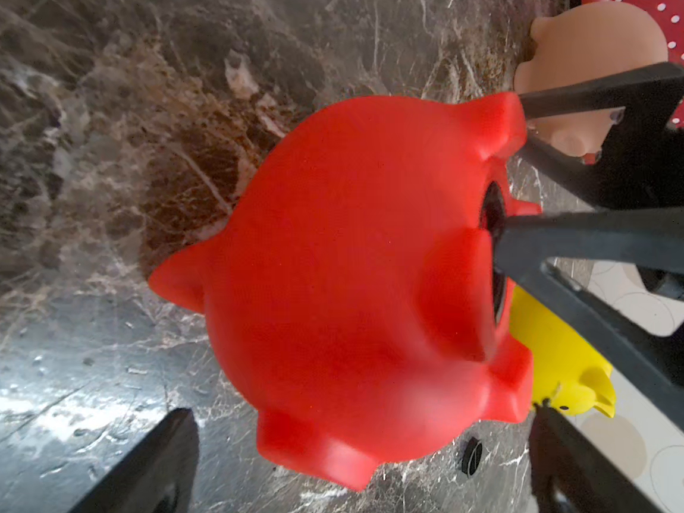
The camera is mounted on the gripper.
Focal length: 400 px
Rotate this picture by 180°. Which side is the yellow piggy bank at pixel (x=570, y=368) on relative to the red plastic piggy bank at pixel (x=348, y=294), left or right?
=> left
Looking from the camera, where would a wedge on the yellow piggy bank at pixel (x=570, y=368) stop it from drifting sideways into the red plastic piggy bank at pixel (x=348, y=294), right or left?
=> left
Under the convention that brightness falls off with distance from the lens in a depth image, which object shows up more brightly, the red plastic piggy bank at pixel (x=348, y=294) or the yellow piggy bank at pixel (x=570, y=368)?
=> the red plastic piggy bank
